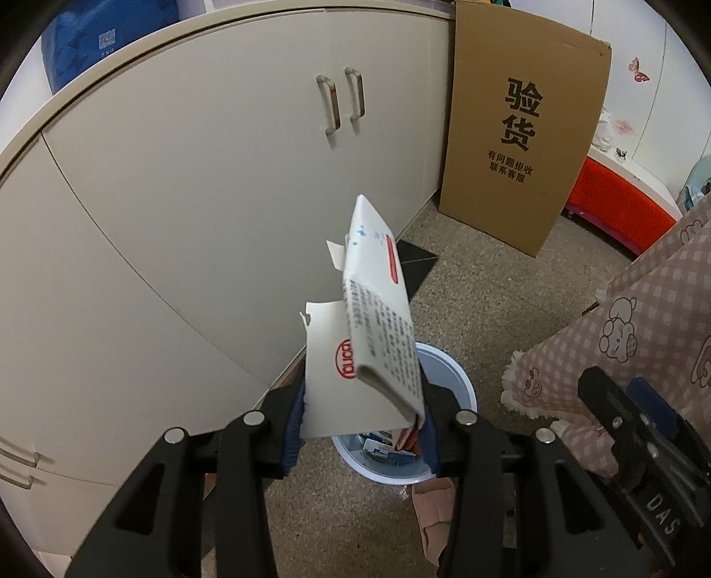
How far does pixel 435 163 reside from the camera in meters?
0.815

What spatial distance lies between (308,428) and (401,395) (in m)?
0.042

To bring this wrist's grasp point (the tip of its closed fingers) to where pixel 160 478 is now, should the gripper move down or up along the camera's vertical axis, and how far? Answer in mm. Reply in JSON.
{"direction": "down", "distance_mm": 18}

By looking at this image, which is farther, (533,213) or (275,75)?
(533,213)

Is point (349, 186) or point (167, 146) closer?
point (167, 146)

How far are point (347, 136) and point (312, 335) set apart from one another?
0.413 metres

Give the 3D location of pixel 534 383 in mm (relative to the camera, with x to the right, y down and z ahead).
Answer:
(311, 152, 391)

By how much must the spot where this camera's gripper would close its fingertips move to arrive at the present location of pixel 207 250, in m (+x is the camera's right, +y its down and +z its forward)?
(-0.190, -0.094, 0.176)

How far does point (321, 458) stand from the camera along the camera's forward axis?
58.7 cm

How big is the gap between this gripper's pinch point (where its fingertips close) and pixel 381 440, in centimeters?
50.2

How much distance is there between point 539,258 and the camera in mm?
858

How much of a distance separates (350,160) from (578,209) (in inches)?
42.76

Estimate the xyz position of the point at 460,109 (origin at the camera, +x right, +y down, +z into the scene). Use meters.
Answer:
(0.307, -0.559, 0.632)

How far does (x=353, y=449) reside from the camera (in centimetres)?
51.9

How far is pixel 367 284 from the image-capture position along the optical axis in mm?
97

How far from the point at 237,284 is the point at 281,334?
0.199 metres

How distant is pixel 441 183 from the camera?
97.0cm

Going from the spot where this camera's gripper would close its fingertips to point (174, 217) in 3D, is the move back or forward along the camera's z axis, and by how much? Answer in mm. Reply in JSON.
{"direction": "forward", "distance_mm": 114}

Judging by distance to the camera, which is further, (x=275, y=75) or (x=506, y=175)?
(x=506, y=175)

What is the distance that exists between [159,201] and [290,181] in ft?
0.657

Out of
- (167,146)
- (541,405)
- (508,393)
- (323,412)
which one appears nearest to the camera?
(323,412)

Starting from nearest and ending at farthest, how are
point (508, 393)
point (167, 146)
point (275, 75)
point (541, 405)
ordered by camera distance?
point (167, 146) → point (275, 75) → point (541, 405) → point (508, 393)

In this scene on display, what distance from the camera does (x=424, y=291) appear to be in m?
0.820

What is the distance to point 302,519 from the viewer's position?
0.500 metres

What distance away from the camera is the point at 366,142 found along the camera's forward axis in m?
0.466

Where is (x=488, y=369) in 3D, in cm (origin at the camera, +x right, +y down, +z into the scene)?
(35.8, 19.7, 67.1)

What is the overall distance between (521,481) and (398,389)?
0.175 feet
